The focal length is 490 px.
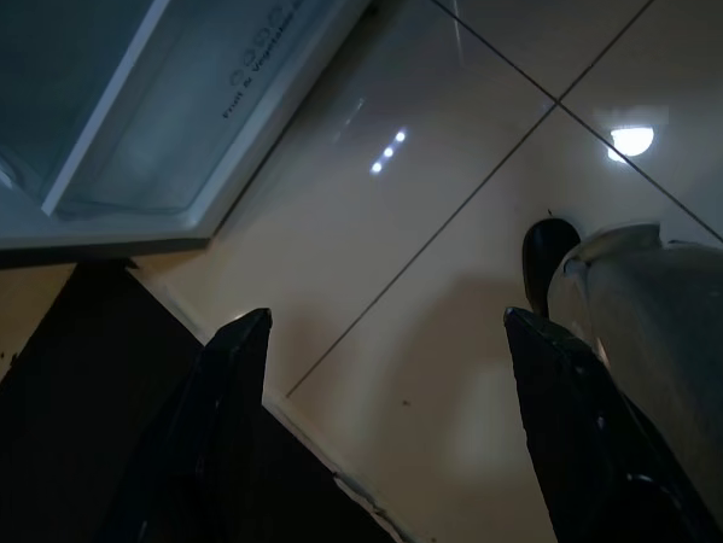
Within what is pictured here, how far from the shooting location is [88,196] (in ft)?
1.394

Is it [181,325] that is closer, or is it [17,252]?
[17,252]

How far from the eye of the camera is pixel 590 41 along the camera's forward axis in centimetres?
53.1

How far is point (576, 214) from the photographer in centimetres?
55.7

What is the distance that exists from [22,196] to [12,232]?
0.152 feet

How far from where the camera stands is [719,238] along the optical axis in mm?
522

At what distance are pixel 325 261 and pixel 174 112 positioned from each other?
25.8 cm

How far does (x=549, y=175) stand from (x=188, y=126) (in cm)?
38.8

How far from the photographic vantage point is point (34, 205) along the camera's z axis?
0.403 m

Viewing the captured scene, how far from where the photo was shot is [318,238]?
0.630 meters

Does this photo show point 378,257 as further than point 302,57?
Yes

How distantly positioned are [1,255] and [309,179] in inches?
13.35

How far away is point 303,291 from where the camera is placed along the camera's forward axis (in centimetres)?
64.4

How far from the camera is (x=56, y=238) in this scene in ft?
1.328

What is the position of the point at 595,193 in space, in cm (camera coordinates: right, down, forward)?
(26.0, -8.6, 54.9)

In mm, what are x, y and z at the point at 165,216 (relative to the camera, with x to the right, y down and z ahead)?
(-219, -61, 555)

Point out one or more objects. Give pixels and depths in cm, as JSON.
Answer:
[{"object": "floor", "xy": [458, 232], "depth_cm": 59.2}]

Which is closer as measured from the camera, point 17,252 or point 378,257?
point 17,252
